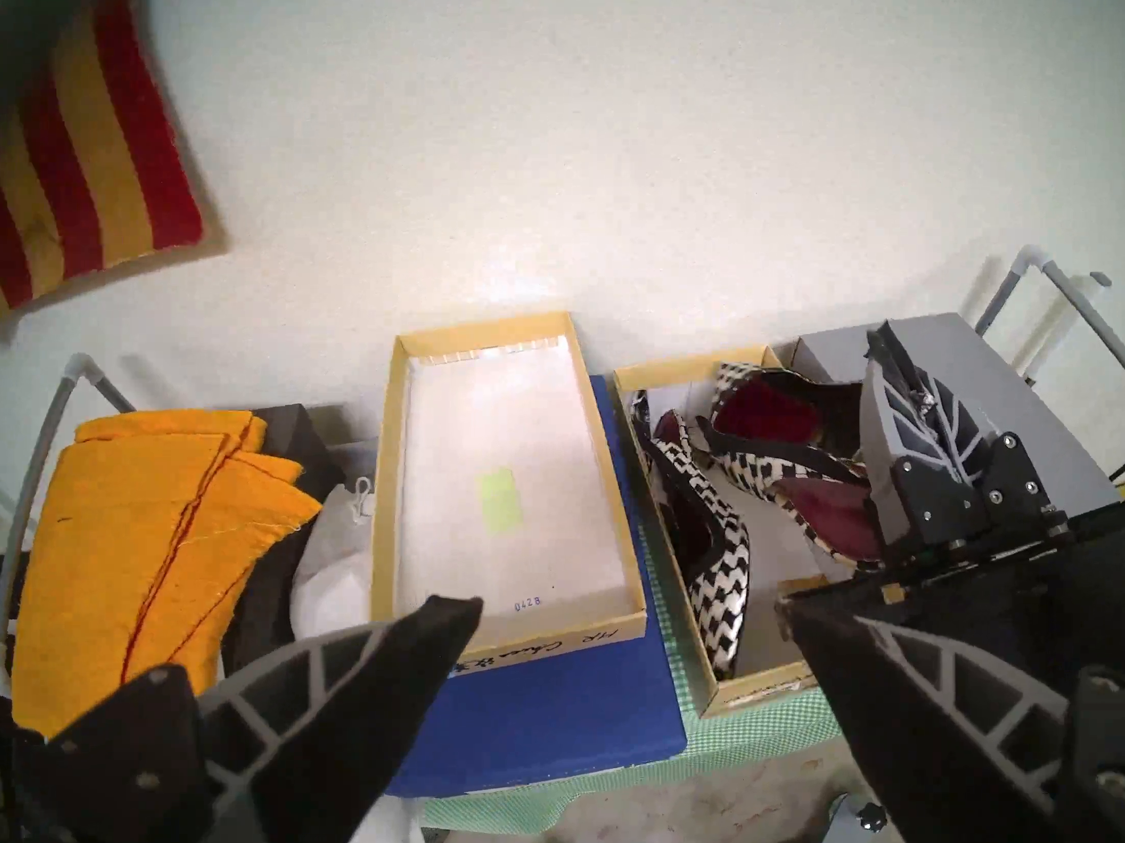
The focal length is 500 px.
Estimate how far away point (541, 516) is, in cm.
33.8
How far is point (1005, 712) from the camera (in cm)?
6.4
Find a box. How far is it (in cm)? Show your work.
Location: (499, 494)
Edge pixels: (376, 516), (612, 467)
Apparent span = sqrt((612 - 376)^2 + (516 - 467)^2) = 241 px
Physical span: about 16.0 cm
Depth = focal length * physical span / apparent span = 500 * 16.0 / 241 = 33.2 cm
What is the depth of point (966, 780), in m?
0.060
